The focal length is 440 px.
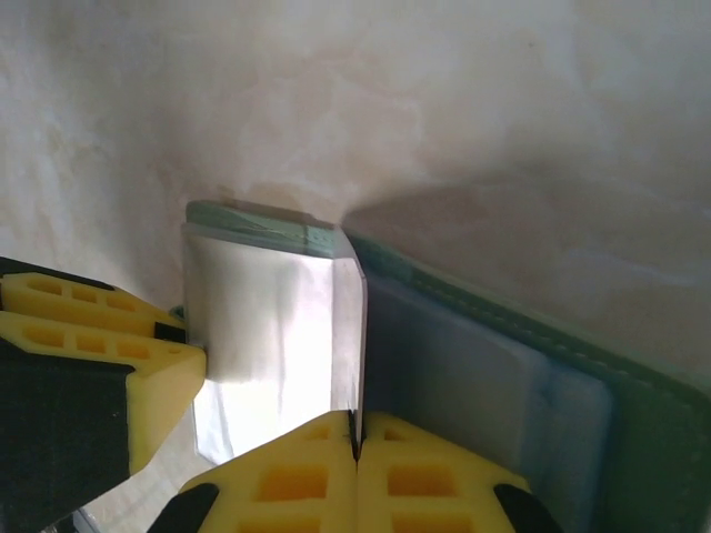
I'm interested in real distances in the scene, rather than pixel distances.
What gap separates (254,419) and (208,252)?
62 millimetres

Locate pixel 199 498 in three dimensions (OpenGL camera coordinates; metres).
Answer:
(-0.021, -0.031, -0.059)

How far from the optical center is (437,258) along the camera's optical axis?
106 millimetres

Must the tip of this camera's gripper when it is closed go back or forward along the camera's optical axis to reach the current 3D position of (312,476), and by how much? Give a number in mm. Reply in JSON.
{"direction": "back", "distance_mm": 24}

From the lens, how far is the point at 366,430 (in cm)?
8.1

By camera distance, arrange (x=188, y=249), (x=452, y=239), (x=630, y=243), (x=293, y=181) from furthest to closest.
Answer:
(x=188, y=249), (x=293, y=181), (x=452, y=239), (x=630, y=243)

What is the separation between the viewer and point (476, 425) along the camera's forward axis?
0.346ft

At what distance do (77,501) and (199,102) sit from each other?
12.5cm

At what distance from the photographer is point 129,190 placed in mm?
183

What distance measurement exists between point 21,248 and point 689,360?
0.337 metres

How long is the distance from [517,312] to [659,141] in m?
0.042

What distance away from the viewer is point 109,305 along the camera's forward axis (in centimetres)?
15.5

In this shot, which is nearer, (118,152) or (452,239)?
(452,239)

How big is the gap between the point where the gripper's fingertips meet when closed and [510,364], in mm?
37

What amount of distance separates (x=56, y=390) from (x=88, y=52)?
144mm

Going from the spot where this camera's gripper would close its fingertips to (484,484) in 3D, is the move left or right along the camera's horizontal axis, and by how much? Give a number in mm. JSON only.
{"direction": "right", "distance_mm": 18}

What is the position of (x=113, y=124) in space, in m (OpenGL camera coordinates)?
(-0.100, 0.061, -0.179)

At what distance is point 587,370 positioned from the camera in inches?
3.55

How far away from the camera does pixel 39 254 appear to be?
259 mm

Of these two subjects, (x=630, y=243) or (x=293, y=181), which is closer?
(x=630, y=243)

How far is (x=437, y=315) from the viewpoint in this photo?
0.107 meters

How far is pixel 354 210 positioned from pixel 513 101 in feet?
0.154

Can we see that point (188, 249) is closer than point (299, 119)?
No

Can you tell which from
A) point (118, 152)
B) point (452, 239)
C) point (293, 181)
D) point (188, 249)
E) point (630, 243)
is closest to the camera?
point (630, 243)

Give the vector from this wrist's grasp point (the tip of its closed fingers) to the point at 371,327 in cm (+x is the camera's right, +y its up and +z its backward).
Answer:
(0.4, 2.0, -2.4)

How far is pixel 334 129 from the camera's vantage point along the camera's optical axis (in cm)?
11.5

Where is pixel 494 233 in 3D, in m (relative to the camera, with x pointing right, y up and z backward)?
(0.031, 0.008, -0.096)
